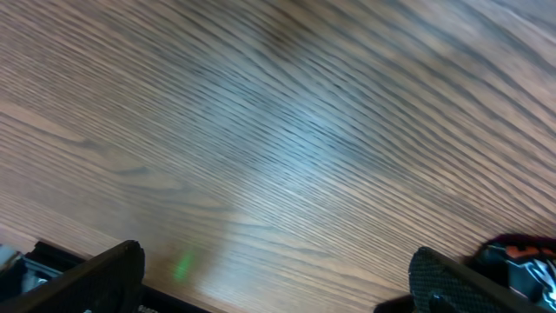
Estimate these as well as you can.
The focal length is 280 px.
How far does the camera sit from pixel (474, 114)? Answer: 0.117m or so.
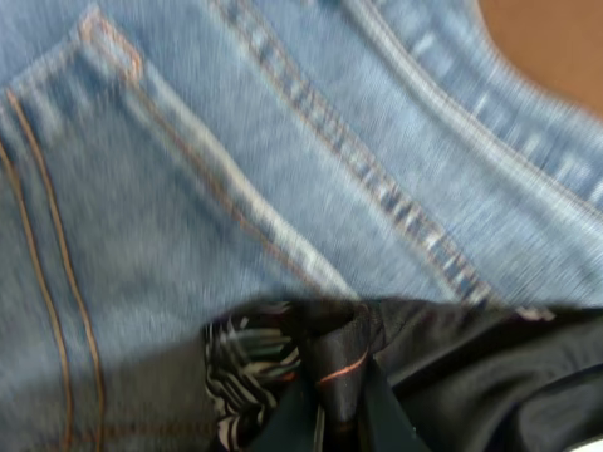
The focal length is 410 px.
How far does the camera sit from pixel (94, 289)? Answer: 0.098m or so.
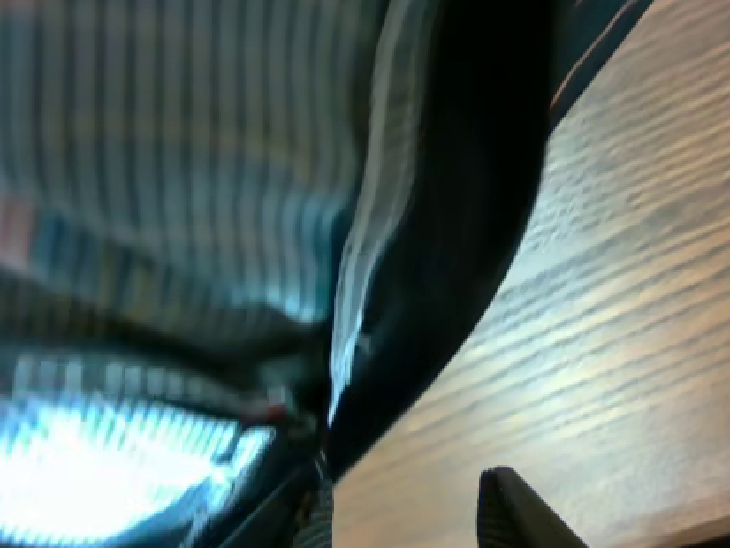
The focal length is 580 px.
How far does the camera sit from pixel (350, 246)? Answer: 0.116m or so.
